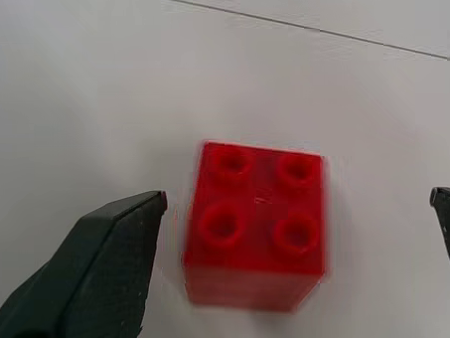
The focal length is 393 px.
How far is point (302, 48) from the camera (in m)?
0.172
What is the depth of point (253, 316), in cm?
11.2
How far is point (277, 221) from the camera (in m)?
0.090
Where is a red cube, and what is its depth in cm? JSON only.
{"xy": [259, 224], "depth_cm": 9.1}
